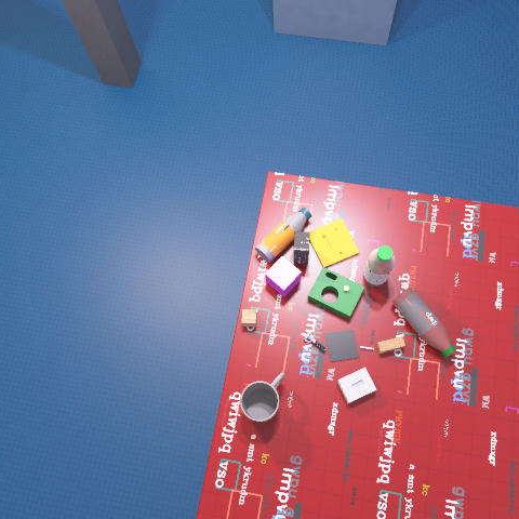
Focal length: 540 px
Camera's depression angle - 70 deg
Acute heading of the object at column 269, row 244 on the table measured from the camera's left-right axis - 45 deg
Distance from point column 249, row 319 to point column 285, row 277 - 0.119 m
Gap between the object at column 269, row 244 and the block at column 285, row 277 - 0.018 m
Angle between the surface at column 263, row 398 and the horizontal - 0 deg
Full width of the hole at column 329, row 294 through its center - 0.037 m
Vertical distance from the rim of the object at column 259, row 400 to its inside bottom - 0.067 m
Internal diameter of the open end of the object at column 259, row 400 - 0.070 m
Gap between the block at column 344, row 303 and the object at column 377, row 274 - 0.017 m
